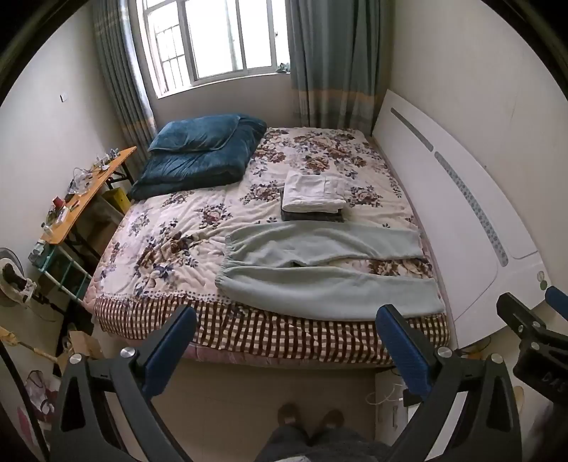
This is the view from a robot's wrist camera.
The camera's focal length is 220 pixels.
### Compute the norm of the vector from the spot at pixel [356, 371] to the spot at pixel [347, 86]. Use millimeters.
2112 mm

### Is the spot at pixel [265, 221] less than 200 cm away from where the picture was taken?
yes

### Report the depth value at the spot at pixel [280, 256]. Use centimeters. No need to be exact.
89 cm

